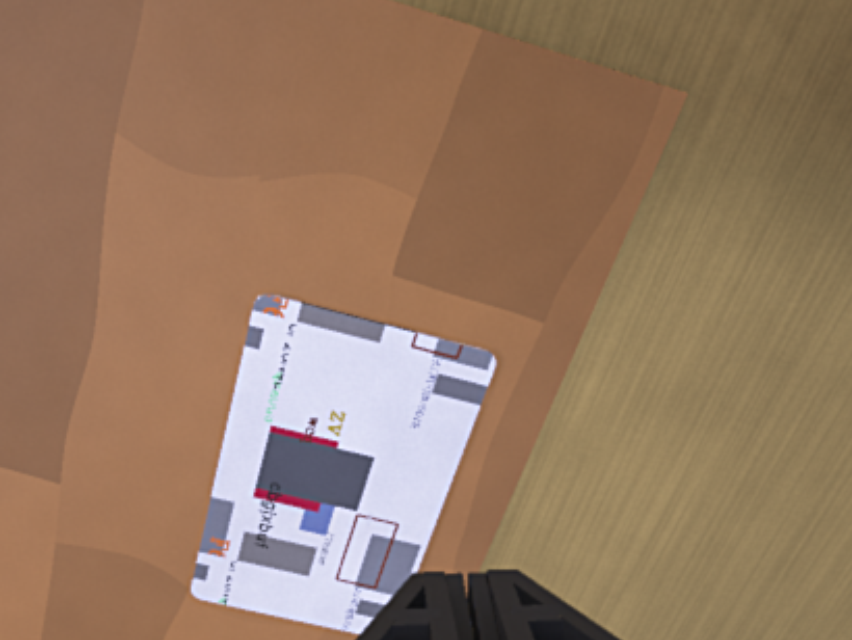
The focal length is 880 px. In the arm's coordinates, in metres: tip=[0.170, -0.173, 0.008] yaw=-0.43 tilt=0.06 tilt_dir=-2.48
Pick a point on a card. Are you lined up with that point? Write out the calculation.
Card: pixel (333, 462)
Going straight down, the gripper lands at: (431, 327)
Gap right in the image ≈ -0.023 m
Gap up in the image ≈ -0.032 m
Image right, in the arm's axes = (cos(yaw), sin(yaw)) = (cos(-0.43), sin(-0.43)) = (0.909, -0.417)
Image up, in the arm's axes = (-sin(yaw), cos(yaw)) = (0.417, 0.909)
Move = gap right × image right + gap up × image up = -0.023 × (0.909, -0.417) + (-0.032) × (0.417, 0.909) = (-0.034, -0.019) m
Goal = tip + move = (0.170, -0.173) + (-0.034, -0.019) = (0.136, -0.192) m
Distance to move = √((-0.034)² + (-0.019)²) = 0.039 m
Lined up (within 0.02 m)? 0.039 ≥ 0.02, so no
